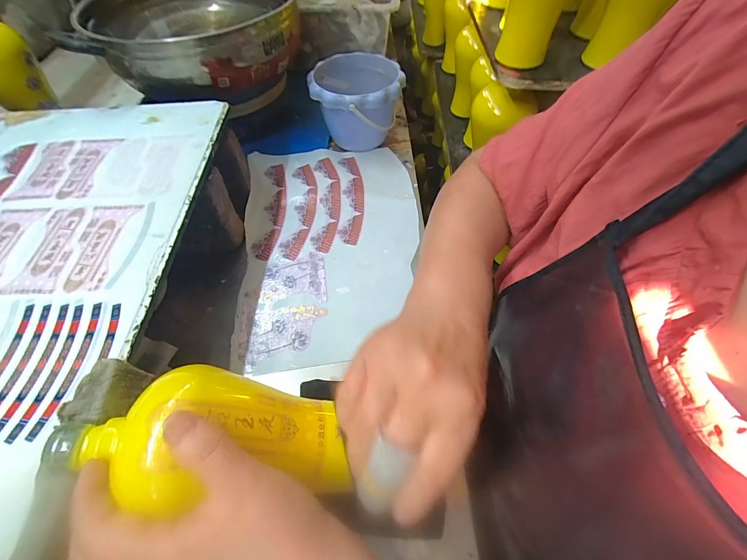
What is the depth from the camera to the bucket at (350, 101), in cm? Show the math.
Edges: (356, 52), (356, 151)
Real size across the line of sight ≈ 18.5 cm
Apparent size = 151 − 52 = 99 px
Focal length ≈ 330 px
Depth = focal length × real size / apparent size = 330 × 18.5 / 99 = 61.7 cm
